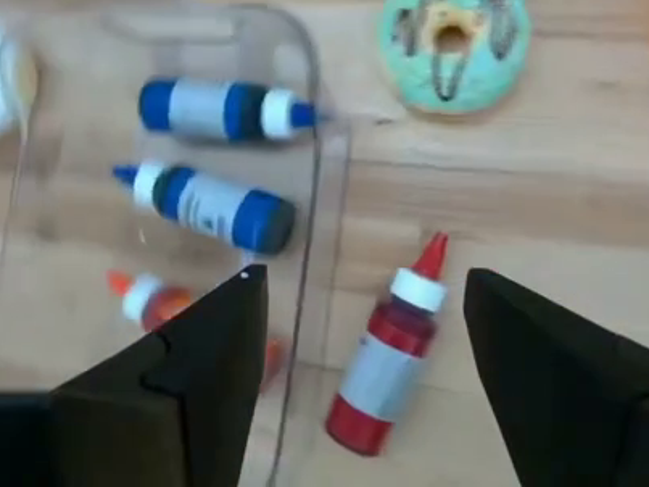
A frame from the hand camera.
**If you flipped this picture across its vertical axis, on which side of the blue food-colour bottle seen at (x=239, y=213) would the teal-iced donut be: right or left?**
left

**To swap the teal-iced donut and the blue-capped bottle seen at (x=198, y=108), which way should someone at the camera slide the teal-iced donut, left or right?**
left

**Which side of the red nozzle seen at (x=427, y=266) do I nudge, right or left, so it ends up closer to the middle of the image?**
right

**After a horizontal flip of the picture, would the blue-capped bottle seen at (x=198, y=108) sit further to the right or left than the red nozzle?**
right

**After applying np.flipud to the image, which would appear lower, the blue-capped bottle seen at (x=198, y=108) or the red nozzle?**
the blue-capped bottle

